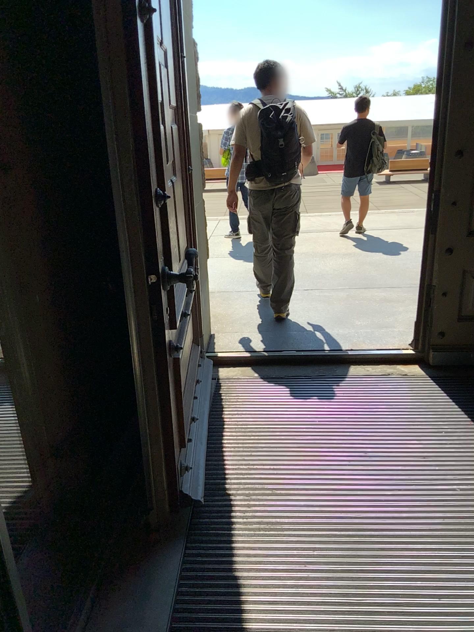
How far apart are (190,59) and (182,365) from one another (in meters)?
1.07

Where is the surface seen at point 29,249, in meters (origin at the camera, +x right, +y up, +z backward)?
(-0.76, 0.22, -1.92)

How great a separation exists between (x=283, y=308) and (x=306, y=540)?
2.23 m

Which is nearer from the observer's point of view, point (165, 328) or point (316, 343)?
point (165, 328)

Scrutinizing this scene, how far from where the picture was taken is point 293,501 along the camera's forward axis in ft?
6.78

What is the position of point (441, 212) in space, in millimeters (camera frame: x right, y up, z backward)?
(1143, 537, -2906)

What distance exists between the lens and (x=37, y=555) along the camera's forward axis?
181 cm

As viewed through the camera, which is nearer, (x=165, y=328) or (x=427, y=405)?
(x=165, y=328)

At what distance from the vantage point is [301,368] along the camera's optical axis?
315 cm

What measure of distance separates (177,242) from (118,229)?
297 millimetres

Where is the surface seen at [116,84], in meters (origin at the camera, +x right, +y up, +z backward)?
(-0.33, 0.62, -1.44)

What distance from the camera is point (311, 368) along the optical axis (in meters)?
3.15

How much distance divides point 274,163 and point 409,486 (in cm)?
235

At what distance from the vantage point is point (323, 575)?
1733mm

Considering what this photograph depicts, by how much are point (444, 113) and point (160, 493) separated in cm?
233

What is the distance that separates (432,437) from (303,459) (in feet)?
2.09

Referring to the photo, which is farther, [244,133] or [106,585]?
[244,133]

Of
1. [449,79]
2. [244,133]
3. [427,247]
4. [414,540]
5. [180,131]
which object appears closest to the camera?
[180,131]

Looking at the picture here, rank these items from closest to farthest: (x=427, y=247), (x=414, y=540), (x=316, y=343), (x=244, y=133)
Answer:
(x=414, y=540) → (x=427, y=247) → (x=316, y=343) → (x=244, y=133)

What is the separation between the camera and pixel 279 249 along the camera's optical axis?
392cm

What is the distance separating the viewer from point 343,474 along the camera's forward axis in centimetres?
221

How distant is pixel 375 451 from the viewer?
2.35m

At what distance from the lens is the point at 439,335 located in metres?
3.18
